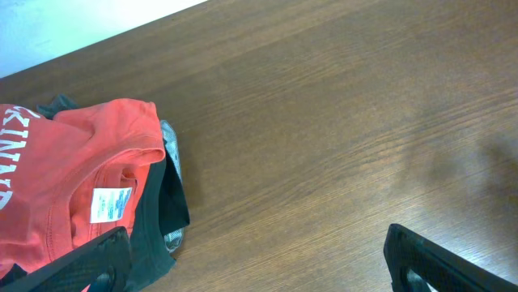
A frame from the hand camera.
the fabric near column 79, row 152 forward distance from tips along the gripper's axis: 18.0 cm
